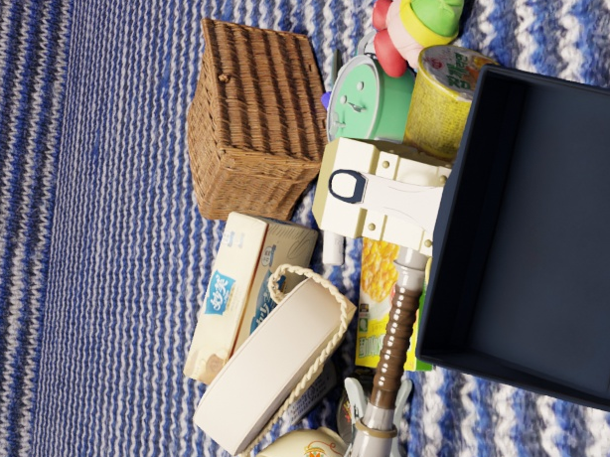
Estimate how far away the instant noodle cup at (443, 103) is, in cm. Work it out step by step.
Edges: (463, 47), (419, 150)
Physical span parallel to the image plane: about 11.0 cm
Apparent span = sqrt((463 - 419)^2 + (150 - 47)^2) = 112 px
Focal length: about 910 px
Depth = focal length * physical span / apparent span = 910 * 11.0 / 112 = 89.4 cm
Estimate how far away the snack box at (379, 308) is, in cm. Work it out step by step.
Edges: (381, 241), (375, 367)
Physical span parallel to the image plane: about 13.8 cm
Apparent span = sqrt((381 - 375)^2 + (367 - 241)^2) = 126 px
Depth = focal length * physical span / apparent span = 910 * 13.8 / 126 = 99.7 cm
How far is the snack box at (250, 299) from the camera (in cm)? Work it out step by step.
Edges: (258, 216), (207, 384)
Physical span parallel to the image plane: about 22.0 cm
Apparent span = sqrt((258 - 207)^2 + (384 - 216)^2) = 176 px
Depth = focal length * physical span / apparent span = 910 * 22.0 / 176 = 113.8 cm
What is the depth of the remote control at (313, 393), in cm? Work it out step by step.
Edges: (335, 367), (286, 425)
Physical span parallel to the image plane: about 9.6 cm
Apparent span = sqrt((335 - 286)^2 + (425 - 367)^2) = 76 px
Depth = focal length * physical span / apparent span = 910 * 9.6 / 76 = 114.9 cm
